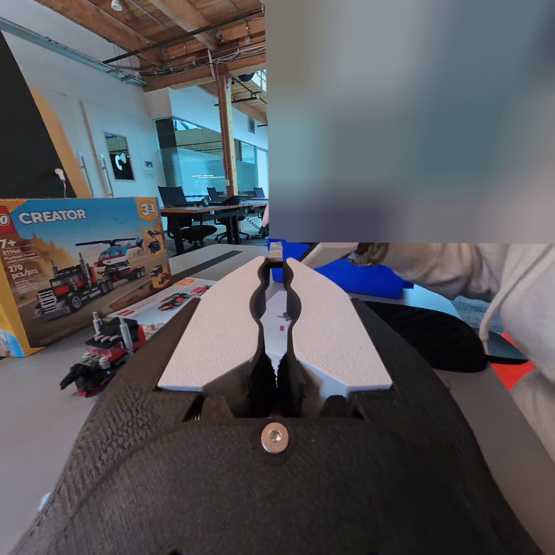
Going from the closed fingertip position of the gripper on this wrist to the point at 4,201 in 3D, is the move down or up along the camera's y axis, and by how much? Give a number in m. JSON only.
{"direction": "up", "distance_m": 0.077}

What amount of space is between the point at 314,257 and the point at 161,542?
14.8 cm

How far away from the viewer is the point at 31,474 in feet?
0.57

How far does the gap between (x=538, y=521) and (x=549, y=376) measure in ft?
0.32

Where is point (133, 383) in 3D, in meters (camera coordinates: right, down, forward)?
(-0.040, 0.029, 0.064)

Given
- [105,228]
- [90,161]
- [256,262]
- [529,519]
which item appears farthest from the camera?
[90,161]

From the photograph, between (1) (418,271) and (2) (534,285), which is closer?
(2) (534,285)

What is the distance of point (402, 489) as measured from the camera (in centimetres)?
4.2

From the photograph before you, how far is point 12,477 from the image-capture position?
0.17m

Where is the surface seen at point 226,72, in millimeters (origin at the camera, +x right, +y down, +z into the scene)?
(-889, -3558, 4034)

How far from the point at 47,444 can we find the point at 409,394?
282 millimetres

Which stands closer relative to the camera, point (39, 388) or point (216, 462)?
point (216, 462)

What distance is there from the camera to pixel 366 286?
1.472ft

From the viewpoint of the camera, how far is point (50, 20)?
3.31 meters

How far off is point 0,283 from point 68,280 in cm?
6.7

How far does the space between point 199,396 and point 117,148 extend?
19.363ft

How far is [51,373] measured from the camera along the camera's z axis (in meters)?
0.27

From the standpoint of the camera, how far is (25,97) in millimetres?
379

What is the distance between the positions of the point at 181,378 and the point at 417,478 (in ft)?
0.19

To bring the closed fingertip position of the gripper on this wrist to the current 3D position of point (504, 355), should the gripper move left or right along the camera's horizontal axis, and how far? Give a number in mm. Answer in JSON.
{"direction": "right", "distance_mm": 391}

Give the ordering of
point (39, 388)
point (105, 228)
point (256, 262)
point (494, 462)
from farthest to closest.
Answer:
point (105, 228) > point (39, 388) > point (494, 462) > point (256, 262)

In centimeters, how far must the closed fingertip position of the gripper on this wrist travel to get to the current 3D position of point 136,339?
22.2

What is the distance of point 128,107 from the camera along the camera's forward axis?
455.8 cm

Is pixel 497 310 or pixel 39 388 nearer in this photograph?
pixel 497 310

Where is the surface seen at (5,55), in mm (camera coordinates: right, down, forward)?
(-429, -350, 367)

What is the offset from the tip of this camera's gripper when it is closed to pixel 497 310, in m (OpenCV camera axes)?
(0.209, 0.040, 0.077)

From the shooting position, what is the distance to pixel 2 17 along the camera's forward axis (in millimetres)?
2907
